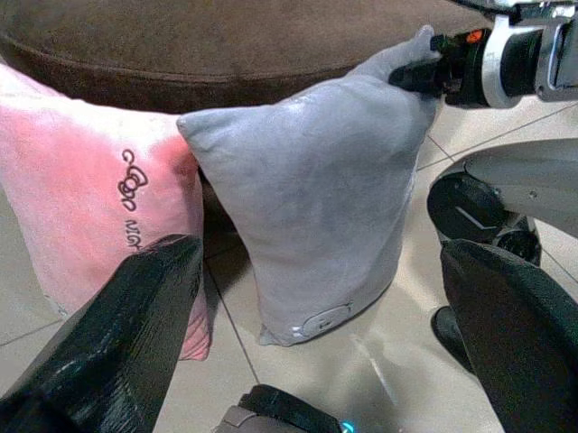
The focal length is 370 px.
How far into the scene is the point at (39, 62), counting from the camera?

About 0.406 m.

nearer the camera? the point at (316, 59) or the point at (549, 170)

The point at (549, 170).

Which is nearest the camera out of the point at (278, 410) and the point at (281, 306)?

The point at (278, 410).

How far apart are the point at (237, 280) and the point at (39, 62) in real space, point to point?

About 0.418 m.

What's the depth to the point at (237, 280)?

About 0.649 m.

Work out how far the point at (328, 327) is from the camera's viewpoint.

About 0.570 m.

